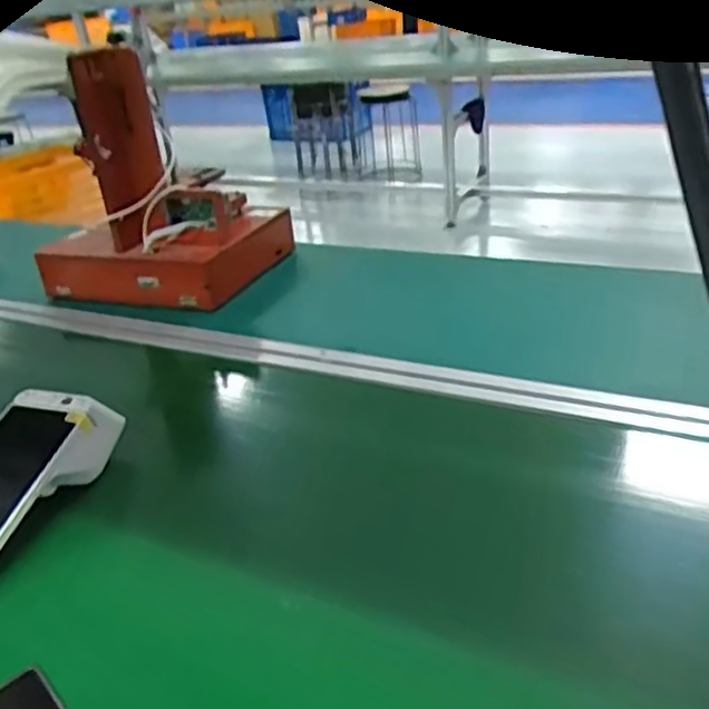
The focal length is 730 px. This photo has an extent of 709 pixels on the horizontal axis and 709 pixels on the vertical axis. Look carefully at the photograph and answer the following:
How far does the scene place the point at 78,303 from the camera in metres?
0.978

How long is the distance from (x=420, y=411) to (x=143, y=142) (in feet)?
1.807

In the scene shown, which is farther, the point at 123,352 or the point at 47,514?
the point at 123,352

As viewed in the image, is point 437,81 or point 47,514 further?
point 437,81

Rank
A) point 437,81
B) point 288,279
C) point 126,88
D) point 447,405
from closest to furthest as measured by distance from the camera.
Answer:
1. point 126,88
2. point 288,279
3. point 447,405
4. point 437,81

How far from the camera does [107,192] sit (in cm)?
90.1

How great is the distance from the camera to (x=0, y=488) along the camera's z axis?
25.51 inches

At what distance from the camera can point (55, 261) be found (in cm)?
94.6

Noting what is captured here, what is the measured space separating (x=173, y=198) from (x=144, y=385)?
27.5cm

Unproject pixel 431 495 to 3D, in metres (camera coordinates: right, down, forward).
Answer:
(0.120, 0.219, 1.136)

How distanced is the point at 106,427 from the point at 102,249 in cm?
43.5

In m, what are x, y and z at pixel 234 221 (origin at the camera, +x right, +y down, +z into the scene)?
(-0.164, -0.182, 0.999)

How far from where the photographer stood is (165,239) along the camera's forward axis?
90.4 cm

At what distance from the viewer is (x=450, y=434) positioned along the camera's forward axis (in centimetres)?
115.7

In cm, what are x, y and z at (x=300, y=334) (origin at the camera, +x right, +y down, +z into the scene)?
(-7.7, -2.8, 104.7)

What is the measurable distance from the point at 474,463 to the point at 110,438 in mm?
704

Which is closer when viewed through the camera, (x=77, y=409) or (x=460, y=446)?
(x=77, y=409)

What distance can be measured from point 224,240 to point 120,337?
202 mm

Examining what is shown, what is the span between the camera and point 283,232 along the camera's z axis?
3.230 feet

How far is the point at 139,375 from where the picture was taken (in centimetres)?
103.0

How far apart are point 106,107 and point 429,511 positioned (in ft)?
2.378

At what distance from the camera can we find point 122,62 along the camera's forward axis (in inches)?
34.97

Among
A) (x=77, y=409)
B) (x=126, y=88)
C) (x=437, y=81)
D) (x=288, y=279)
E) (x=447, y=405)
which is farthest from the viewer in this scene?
(x=437, y=81)
